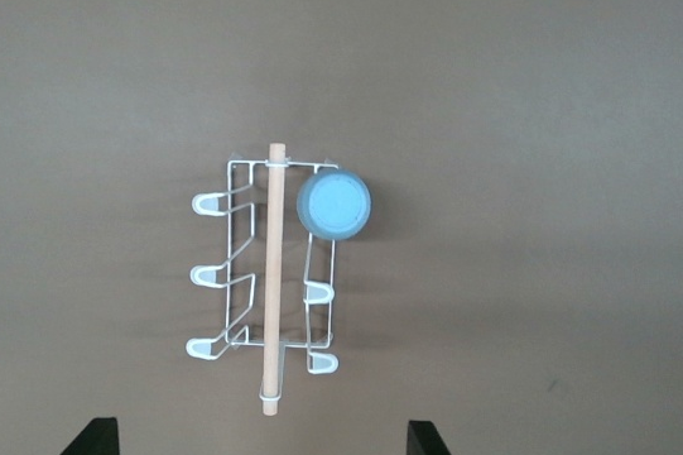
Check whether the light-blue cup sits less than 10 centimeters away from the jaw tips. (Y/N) N
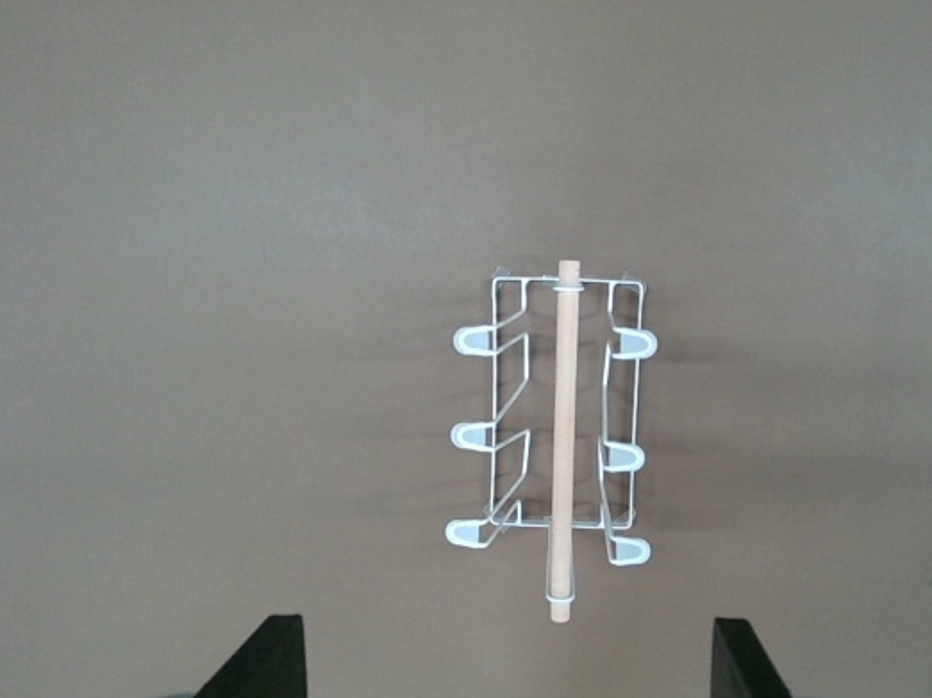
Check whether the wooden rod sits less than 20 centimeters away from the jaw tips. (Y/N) N
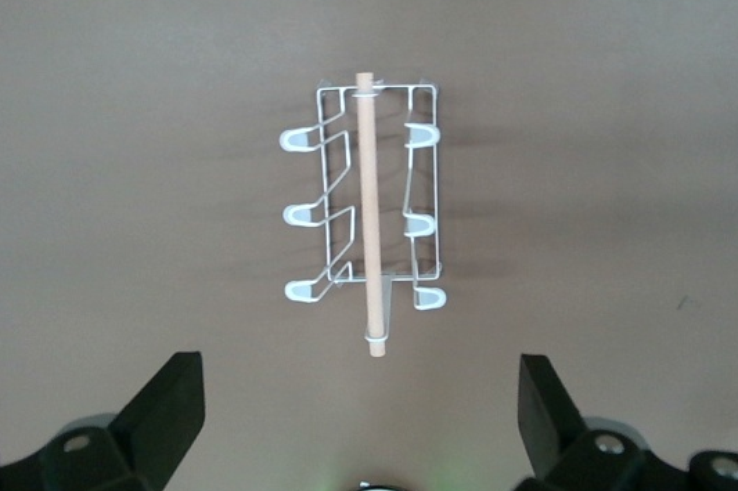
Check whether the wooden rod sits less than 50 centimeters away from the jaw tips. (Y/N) Y
